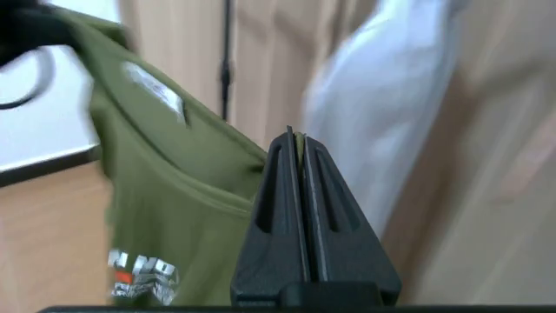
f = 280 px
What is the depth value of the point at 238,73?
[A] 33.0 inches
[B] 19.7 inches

A

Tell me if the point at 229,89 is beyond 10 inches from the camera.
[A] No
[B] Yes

B

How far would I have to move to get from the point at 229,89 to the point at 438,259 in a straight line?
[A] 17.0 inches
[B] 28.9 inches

B

